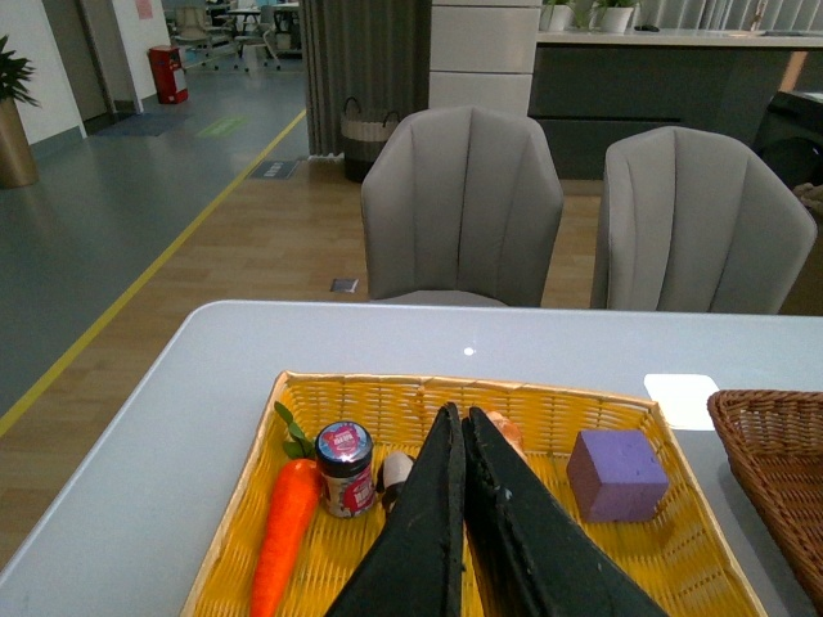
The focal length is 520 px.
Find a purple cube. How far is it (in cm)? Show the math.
Pixel: (619, 478)
Edges: (567, 475), (665, 475)
Span in the image = 665 - 567 = 98 px
Real span: about 8.6 cm
Distance = focal length * real span / span in the image = 520 * 8.6 / 98 = 45.6 cm
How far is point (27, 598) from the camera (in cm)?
40.4
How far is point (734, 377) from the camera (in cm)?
63.8
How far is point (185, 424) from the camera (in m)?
0.57
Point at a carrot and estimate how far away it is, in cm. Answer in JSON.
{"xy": [296, 495], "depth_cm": 42.6}
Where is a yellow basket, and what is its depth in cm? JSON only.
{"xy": [678, 558], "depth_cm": 41.2}
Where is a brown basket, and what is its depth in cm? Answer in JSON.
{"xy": [769, 429], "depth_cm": 51.6}
